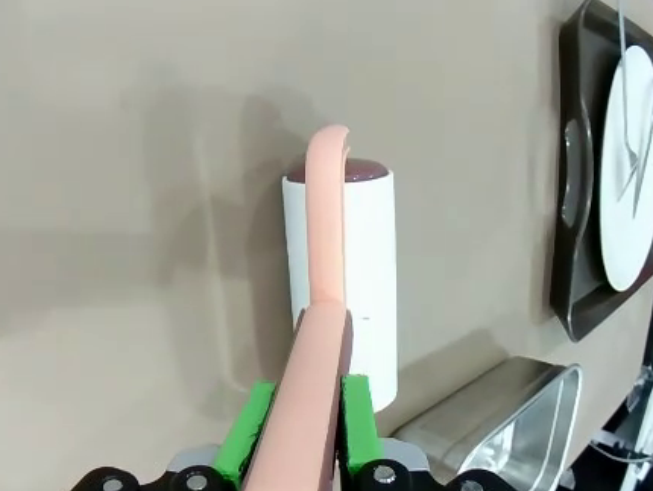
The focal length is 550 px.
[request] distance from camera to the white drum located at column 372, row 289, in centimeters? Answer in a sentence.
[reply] Along the camera's viewing axis, the white drum located at column 372, row 289 is 20.5 cm out.
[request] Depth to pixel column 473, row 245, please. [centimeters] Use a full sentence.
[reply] The distance from the camera to pixel column 473, row 245 comes out to 33.9 cm.
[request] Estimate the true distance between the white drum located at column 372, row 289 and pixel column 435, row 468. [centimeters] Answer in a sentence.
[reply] The real-world distance between the white drum located at column 372, row 289 and pixel column 435, row 468 is approximately 12.9 cm.
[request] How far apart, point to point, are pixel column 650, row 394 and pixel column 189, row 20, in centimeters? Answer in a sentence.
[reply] A string stretched from pixel column 650, row 394 to pixel column 189, row 20 would measure 188.9 cm.
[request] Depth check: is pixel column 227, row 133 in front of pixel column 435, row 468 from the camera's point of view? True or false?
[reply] true
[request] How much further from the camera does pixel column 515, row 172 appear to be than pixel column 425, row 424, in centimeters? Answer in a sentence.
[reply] Relative to the camera, pixel column 515, row 172 is deeper than pixel column 425, row 424 by 5.3 cm.
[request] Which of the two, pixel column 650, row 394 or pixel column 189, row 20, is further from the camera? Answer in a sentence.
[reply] Between pixel column 650, row 394 and pixel column 189, row 20, the greater distance from the camera belongs to pixel column 650, row 394.
